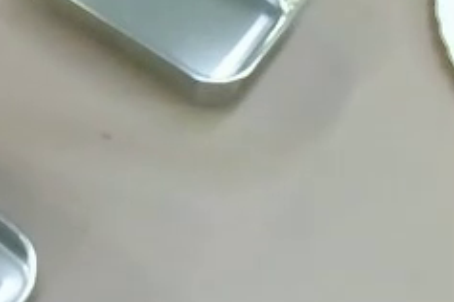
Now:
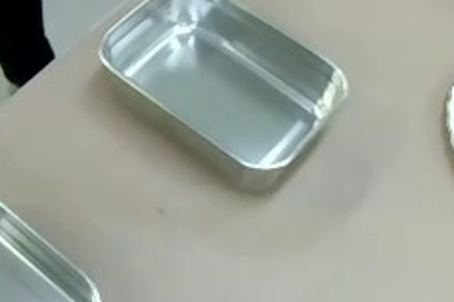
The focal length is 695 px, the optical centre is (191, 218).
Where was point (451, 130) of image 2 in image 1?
[439, 20]
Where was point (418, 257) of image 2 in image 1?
[406, 170]
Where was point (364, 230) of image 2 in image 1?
[343, 142]
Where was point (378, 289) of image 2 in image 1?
[361, 211]
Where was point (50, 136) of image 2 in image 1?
out of view
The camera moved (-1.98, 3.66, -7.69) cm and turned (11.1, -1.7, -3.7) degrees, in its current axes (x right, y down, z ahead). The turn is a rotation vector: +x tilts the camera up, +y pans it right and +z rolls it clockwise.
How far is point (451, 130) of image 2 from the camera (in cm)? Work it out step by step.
Same point in image 1: (439, 20)
Lens distortion: too large to triangulate
Depth ≈ 58.4 cm
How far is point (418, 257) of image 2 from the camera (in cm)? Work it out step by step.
Same point in image 1: (406, 170)
Lens distortion: too large to triangulate
Depth ≈ 54.4 cm
